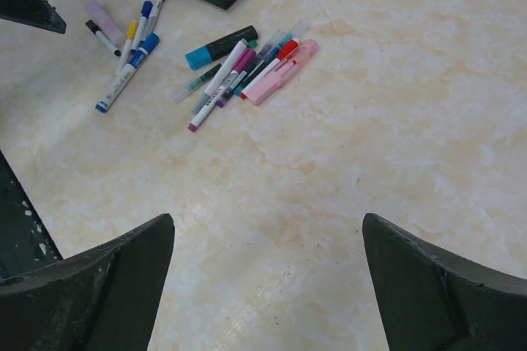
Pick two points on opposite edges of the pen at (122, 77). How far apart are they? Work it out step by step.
Physical span ≈ 14.2 cm
Opposite edges: (98, 110), (155, 35)
Span in pixels = √((155 − 98)² + (110 − 35)²) = 94 px
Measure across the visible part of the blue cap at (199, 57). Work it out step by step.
Physical span ≈ 3.2 cm
Opposite edges: (188, 63), (209, 53)
Span in pixels = √((209 − 188)² + (63 − 53)²) = 23 px
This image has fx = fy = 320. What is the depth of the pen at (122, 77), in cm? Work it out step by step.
Distance = focal length × physical span ÷ span in pixels = 320 × 14.2 ÷ 94 = 48.3 cm
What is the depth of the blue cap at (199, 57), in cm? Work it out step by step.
Distance = focal length × physical span ÷ span in pixels = 320 × 3.2 ÷ 23 = 44.5 cm
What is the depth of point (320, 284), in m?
0.309
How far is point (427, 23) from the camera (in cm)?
40.5
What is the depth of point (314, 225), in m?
0.333
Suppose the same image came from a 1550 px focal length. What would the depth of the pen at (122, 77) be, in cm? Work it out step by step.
Distance = focal length × physical span ÷ span in pixels = 1550 × 14.2 ÷ 94 = 234.1 cm
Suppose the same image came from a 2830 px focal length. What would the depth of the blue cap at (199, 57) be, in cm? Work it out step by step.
Distance = focal length × physical span ÷ span in pixels = 2830 × 3.2 ÷ 23 = 393.7 cm
